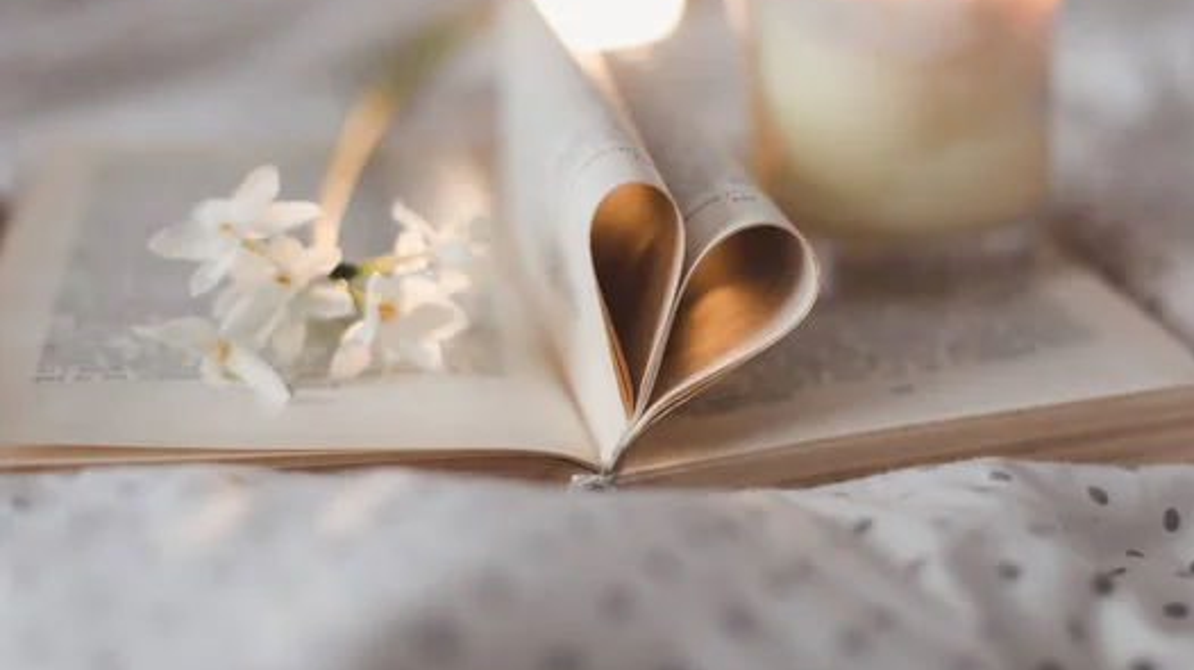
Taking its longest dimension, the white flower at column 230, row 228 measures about 1.3 inches.
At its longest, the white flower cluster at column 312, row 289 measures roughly 2.5 inches.
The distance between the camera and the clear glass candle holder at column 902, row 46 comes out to 21.0 inches.
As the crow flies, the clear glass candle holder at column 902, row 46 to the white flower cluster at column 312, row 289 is 5.7 inches.
